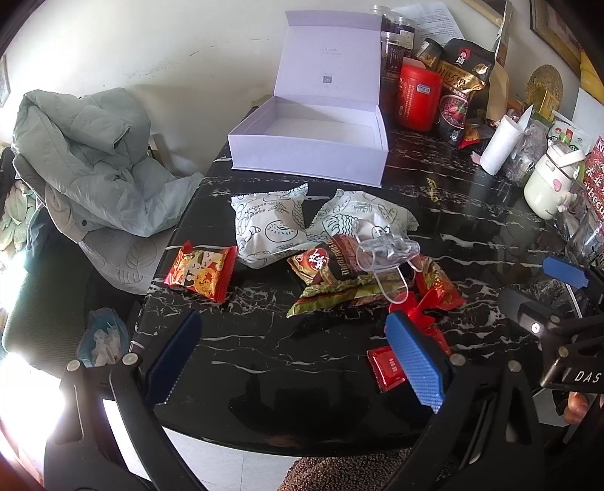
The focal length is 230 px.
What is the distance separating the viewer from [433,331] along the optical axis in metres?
0.174

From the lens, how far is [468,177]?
33.6 cm

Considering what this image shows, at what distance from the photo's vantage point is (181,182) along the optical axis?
0.687 metres

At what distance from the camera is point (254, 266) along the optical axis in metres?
0.217

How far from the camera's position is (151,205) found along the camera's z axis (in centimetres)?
64.2

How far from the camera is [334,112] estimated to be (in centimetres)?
43.4

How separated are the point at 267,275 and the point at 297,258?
4.3cm

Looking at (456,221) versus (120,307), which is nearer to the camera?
(456,221)

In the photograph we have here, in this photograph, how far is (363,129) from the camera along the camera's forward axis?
1.394 feet

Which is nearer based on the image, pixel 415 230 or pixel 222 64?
pixel 415 230

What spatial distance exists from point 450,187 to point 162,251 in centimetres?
70.9

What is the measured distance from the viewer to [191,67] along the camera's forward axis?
0.537m

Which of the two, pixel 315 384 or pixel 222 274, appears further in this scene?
pixel 222 274

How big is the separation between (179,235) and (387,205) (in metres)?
0.239

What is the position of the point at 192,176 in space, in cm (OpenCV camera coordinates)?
(-35.3, -22.5, 72.7)

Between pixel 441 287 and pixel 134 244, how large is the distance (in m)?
0.738

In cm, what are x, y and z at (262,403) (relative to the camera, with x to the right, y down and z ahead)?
(-2.5, 12.5, 14.7)

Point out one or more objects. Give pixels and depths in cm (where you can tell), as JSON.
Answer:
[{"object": "black marble table", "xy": [264, 348], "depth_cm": 17.7}, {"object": "open lilac box", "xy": [310, 144], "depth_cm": 28.2}, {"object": "black food bag", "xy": [459, 87], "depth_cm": 33.7}, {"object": "red canister", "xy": [419, 96], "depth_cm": 38.0}, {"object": "grey-green jacket", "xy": [87, 159]}]
